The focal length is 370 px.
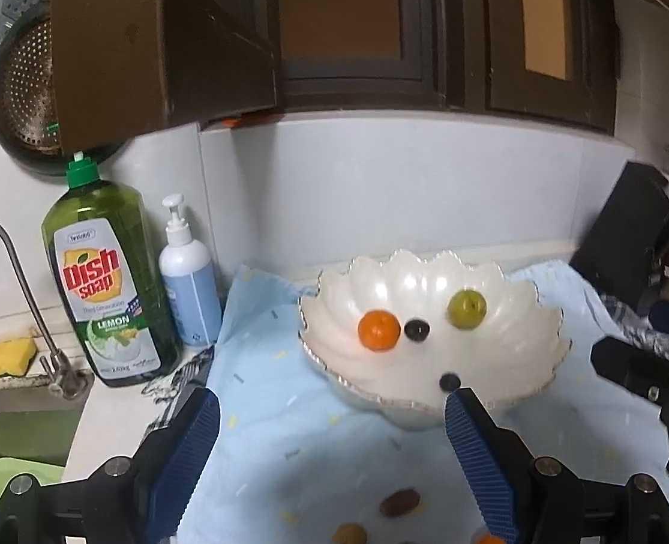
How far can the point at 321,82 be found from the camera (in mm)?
513

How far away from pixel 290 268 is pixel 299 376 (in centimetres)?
15.4

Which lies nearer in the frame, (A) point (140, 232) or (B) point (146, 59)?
(B) point (146, 59)

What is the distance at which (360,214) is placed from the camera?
467mm

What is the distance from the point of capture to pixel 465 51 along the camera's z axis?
0.457 meters

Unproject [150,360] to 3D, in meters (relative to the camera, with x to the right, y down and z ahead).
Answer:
(-0.202, 0.095, 0.360)

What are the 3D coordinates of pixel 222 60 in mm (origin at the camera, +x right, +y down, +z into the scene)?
(-63, -122, 180)

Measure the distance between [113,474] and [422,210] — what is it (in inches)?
18.59

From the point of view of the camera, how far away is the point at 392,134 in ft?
1.404

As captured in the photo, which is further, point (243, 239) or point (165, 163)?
point (243, 239)

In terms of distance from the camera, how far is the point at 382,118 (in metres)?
0.417

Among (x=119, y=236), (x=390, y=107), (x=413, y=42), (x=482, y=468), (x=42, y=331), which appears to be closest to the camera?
(x=482, y=468)

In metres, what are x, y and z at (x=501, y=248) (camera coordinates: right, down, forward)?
(0.263, -0.039, 0.541)

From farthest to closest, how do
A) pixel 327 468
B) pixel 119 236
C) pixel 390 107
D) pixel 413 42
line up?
1. pixel 413 42
2. pixel 390 107
3. pixel 119 236
4. pixel 327 468

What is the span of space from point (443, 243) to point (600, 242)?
0.897ft

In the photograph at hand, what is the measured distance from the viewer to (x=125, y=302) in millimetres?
322

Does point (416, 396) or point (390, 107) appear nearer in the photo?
point (416, 396)

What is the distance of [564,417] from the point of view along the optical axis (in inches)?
11.59

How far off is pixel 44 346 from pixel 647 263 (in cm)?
89.2

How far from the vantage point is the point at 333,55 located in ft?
1.657

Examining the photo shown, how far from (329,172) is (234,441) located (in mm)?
314

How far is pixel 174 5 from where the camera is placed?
110 millimetres

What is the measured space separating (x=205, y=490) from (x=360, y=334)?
0.748 ft
